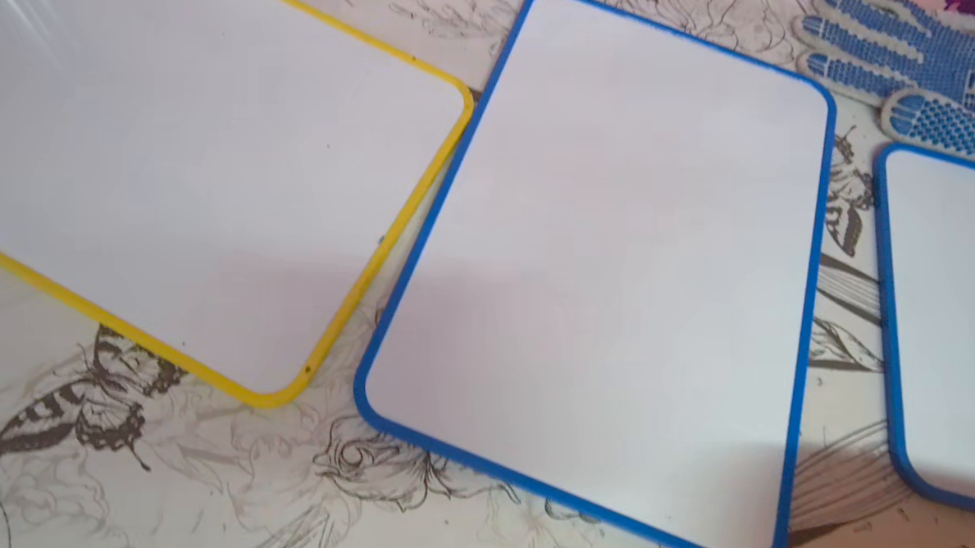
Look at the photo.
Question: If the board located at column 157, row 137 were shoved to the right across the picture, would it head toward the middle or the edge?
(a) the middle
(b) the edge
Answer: (a) the middle

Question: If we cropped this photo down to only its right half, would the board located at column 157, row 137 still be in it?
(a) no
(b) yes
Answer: (a) no

